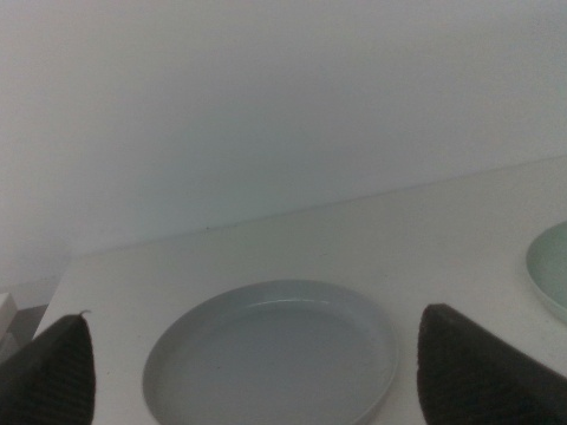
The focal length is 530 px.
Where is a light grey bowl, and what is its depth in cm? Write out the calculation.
Pixel: (279, 354)
Edge pixels: (151, 352), (397, 352)
Size in the image = 397 - 151 = 246 px
Physical size ≈ 18.9 cm
Depth = focal length · physical size / size in the image = 530 · 18.9 / 246 = 40.7 cm
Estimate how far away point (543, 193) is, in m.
0.574
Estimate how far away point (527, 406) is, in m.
0.079
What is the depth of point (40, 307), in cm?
62.4
